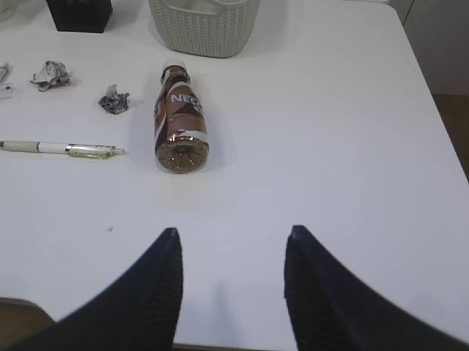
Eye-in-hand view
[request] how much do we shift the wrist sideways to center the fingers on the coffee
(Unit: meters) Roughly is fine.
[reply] Left by 0.05 meters
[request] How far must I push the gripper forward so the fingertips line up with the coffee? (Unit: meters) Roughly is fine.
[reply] Approximately 0.26 meters
